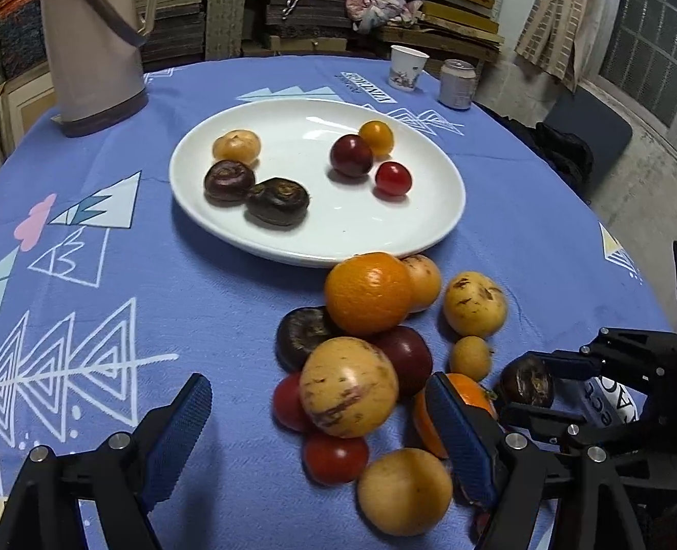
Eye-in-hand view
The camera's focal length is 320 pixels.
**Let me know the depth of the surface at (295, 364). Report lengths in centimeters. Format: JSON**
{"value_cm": 15.9}

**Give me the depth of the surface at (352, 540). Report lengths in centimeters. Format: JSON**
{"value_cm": 11.5}

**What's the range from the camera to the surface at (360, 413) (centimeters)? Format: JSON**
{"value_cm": 11.2}

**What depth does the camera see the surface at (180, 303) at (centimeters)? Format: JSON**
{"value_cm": 18.5}

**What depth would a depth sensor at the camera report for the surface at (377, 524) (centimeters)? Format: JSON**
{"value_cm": 11.1}

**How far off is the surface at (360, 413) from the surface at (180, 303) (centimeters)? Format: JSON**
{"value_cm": 13.8}

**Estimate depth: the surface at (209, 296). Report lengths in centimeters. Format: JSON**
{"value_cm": 19.2}

